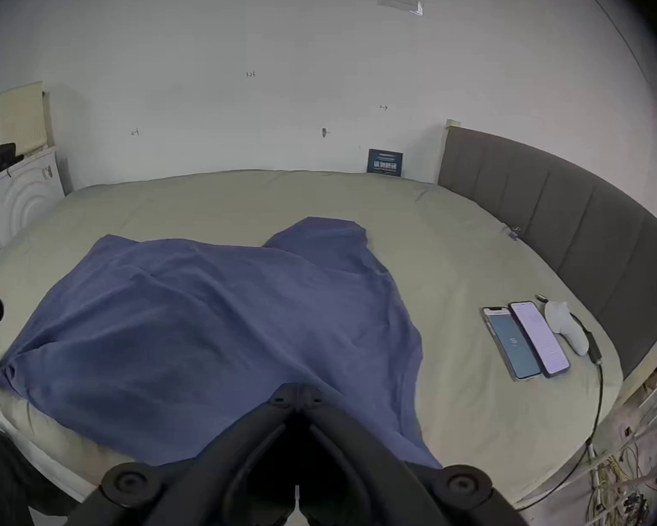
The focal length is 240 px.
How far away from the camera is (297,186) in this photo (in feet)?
2.622

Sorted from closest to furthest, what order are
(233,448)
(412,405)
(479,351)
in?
(233,448)
(412,405)
(479,351)

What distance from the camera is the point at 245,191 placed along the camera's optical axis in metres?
0.725

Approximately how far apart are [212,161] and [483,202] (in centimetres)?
117.8

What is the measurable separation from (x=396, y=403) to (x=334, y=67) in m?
1.205

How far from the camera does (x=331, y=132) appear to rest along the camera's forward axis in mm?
1030

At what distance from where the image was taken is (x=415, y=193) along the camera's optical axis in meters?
0.849

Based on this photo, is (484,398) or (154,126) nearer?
(484,398)

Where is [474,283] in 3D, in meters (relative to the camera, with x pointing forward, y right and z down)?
(0.415, 0.284, 0.035)

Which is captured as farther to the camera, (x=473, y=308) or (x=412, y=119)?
(x=412, y=119)

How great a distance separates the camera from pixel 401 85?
36.10 inches

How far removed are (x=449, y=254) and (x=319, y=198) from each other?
15.82 inches

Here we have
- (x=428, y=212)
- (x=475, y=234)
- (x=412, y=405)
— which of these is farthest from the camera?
(x=428, y=212)

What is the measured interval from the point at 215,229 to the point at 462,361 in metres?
0.523

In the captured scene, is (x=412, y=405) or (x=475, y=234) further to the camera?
(x=475, y=234)

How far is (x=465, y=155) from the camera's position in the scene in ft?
2.817

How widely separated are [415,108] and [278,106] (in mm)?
645

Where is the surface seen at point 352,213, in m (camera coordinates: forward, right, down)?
(0.618, 0.064, -0.128)

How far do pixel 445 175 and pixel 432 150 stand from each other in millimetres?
189

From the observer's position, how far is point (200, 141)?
958mm

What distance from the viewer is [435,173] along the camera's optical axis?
116.7 cm

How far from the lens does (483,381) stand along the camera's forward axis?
0.250 metres

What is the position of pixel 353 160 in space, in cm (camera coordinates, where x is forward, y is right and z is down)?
(110.9, 13.1, -49.8)
